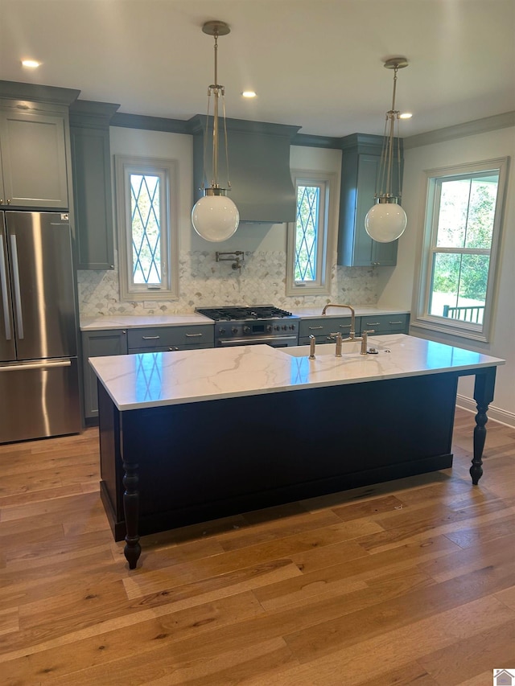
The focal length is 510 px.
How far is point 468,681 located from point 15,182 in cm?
390

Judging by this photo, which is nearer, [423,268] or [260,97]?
[260,97]

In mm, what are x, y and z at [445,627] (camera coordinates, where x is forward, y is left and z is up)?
(2111, -785, -1190)

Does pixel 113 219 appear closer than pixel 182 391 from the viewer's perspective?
No

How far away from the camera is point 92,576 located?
2393 mm

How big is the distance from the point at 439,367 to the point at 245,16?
2.12 m

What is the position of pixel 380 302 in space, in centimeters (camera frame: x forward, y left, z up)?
(591, -143, 47)

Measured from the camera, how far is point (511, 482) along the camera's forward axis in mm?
3414

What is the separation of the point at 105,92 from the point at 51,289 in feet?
4.96

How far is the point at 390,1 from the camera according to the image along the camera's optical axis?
232cm

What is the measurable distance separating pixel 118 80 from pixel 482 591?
3722 mm

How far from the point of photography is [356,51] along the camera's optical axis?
9.48 ft

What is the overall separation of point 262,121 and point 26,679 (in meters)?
4.33

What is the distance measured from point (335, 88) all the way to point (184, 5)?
1.50 meters

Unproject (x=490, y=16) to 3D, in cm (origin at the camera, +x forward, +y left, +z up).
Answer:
(246, -113, 159)

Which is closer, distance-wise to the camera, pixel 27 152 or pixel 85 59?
pixel 85 59

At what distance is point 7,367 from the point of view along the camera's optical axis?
3.77 metres

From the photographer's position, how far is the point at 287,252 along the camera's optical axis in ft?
17.5

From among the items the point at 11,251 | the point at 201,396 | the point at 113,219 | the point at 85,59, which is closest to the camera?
the point at 201,396

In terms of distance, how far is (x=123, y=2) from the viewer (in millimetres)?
2359

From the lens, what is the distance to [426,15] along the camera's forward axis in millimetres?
2449

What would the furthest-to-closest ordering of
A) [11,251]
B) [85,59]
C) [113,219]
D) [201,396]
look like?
[113,219] > [11,251] > [85,59] > [201,396]

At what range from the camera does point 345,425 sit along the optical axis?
3.09 meters
